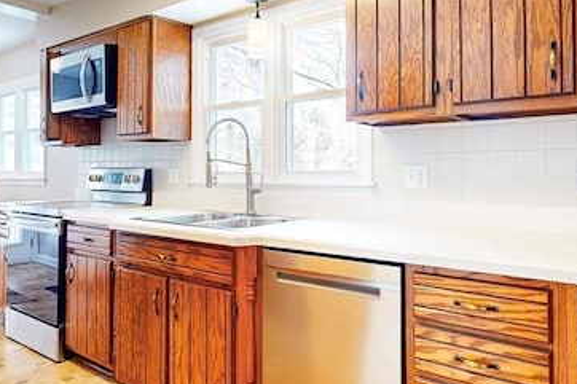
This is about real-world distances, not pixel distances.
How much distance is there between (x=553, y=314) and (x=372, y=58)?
1182 millimetres

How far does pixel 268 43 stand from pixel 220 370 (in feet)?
5.62

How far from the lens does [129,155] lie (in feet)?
12.4

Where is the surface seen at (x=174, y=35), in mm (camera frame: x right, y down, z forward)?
(-733, -1024, 3163)

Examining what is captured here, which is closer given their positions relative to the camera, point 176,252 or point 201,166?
point 176,252

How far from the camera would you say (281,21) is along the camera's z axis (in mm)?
2737

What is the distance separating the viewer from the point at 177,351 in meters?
2.25

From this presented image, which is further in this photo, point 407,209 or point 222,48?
point 222,48

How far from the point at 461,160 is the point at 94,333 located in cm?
218

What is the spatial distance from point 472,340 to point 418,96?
91cm

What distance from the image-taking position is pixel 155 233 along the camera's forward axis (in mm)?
2324

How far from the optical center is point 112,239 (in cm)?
265

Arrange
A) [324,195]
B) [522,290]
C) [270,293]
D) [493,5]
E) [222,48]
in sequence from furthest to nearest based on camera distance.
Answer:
[222,48]
[324,195]
[270,293]
[493,5]
[522,290]

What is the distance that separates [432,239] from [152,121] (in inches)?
79.3

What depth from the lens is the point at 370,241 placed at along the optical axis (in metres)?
1.73

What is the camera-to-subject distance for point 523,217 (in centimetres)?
186

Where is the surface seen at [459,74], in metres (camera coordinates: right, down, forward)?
(0.63, -0.44, 1.73)

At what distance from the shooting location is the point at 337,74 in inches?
101

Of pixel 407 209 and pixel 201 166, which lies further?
pixel 201 166

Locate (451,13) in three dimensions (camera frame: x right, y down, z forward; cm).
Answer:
(61, -67, 173)

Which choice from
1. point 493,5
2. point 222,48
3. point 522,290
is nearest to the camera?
point 522,290

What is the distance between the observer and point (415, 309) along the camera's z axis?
5.05 feet

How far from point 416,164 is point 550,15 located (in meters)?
0.85
